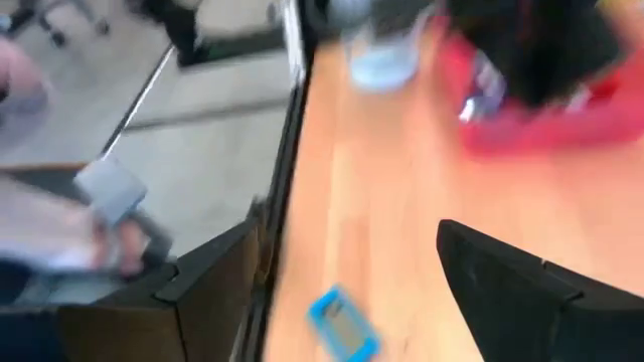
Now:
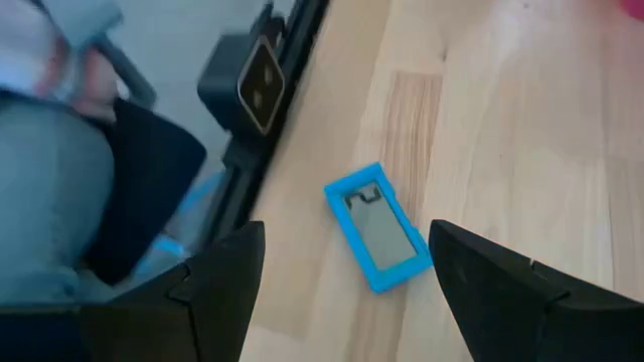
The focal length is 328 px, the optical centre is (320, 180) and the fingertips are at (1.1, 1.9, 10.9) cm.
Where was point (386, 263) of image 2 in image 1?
[354, 349]
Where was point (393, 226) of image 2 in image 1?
[353, 324]
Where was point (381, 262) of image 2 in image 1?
[351, 349]
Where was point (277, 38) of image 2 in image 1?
[263, 216]
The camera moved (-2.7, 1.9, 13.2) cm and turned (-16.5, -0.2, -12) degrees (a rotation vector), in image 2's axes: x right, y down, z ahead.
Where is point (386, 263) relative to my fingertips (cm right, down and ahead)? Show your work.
Same point in image 1: (354, 349)
Lens distortion: small
With the camera's turn undone = (354, 349) rotated by (16.5, 0.2, 12) degrees = (329, 246)
Disparity in x = 329 − 386 = -57 px
Pixels from centre = 329 − 320 = 9 px
Depth = (focal length × move right − pixels from centre × move ahead) / disparity = (328 × (-2.7) − 9 × 13.2) / (-57) = (-885.6 − 118.8) / (-57) = -1004.4 / (-57) = 17.6 cm
Right of the camera = (x − centre x) × depth / focal length = (386 − 320) × 17.6 / 328 = 3.5 cm
Down from the camera = (y − centre y) × depth / focal length = (263 − 180) × 17.6 / 328 = 4.5 cm
Offset = (right, down, depth) − fingertips = (3.5, 4.5, 17.6) − (1.1, 1.9, 10.9) = (2.4, 2.6, 6.7) cm
Would closing now pinch that exact spot? no
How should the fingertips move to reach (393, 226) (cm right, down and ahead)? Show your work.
Same point in image 1: (353, 324)
Lens distortion: small
With the camera's turn undone = (353, 324) rotated by (16.5, 0.2, 12) degrees = (333, 226)
Disparity in x = 333 − 393 = -60 px
Pixels from centre = 333 − 320 = 13 px
Depth = (focal length × move right − pixels from centre × move ahead) / disparity = (328 × (-2.7) − 13 × 13.2) / (-60) = (-885.6 − 171.6) / (-60) = -1057.2 / (-60) = 17.6 cm
Right of the camera = (x − centre x) × depth / focal length = (393 − 320) × 17.6 / 328 = 3.9 cm
Down from the camera = (y − centre y) × depth / focal length = (226 − 180) × 17.6 / 328 = 2.5 cm
Offset = (right, down, depth) − fingertips = (3.9, 2.5, 17.6) − (1.1, 1.9, 10.9) = (2.8, 0.6, 6.7) cm
Would closing now pinch that exact spot? no
